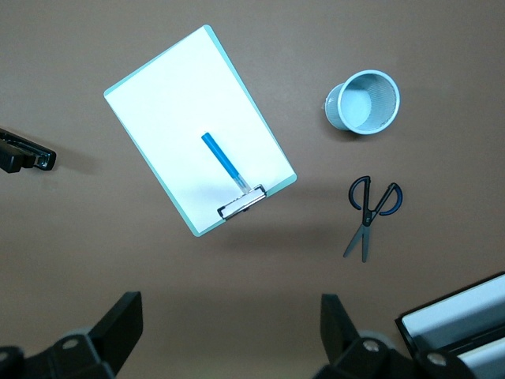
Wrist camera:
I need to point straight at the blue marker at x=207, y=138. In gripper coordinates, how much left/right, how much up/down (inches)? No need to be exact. left by 3 / up by 4
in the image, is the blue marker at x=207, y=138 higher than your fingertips yes
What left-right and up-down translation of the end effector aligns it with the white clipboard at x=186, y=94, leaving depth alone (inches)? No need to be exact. left by 4 / up by 7
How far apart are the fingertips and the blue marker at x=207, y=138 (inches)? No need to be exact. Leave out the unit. 16
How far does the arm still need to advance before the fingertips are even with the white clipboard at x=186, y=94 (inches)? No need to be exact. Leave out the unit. 16
